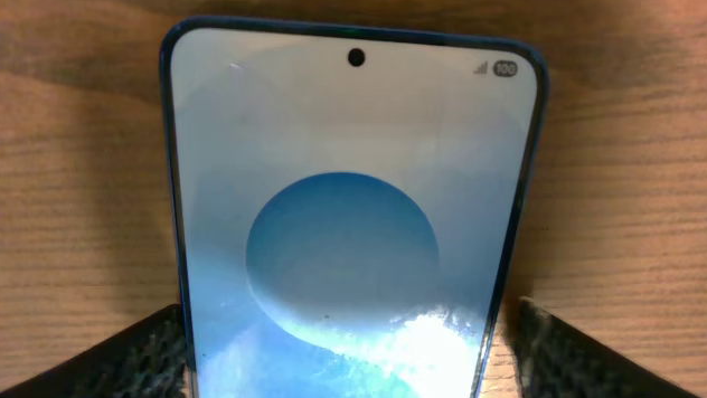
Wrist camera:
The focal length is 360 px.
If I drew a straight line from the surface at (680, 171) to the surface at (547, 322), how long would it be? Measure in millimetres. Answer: 47
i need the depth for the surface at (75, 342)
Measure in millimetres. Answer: 99
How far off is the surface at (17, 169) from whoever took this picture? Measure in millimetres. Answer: 84
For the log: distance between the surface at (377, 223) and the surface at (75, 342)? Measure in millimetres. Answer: 90
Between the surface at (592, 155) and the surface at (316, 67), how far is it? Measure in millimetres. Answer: 65
